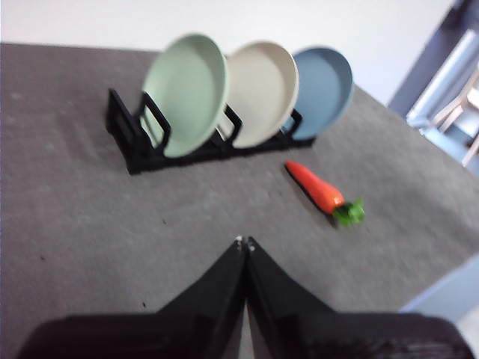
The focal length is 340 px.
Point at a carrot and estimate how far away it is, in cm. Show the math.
Location: (323, 194)
Edge pixels: (293, 177), (363, 218)
Apparent span = √((363 - 293)² + (218 - 177)²) = 81 px
Actual span ≈ 14.3 cm
Distance from the camera = focal length · actual span / apparent span = 340 · 14.3 / 81 = 60.0 cm
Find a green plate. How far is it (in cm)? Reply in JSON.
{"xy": [187, 78], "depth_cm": 55.9}
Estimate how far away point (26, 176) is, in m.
0.446
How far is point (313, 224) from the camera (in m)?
0.550
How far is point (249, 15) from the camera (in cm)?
93.2
